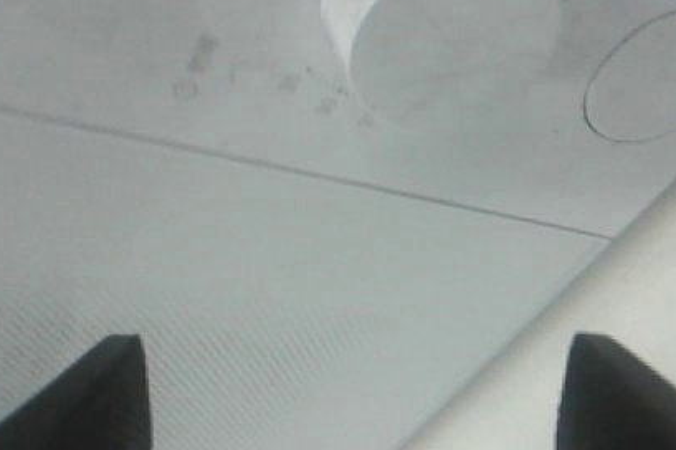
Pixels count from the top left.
Input: If this photo were flipped vertically, top to bottom, would the dial at [438, 14] be on the left or right side of the round button at [666, 71]?
Output: left
Input: If the robot was trying to centre the round button at [666, 71], did its aim overshoot to the right?
Output: no
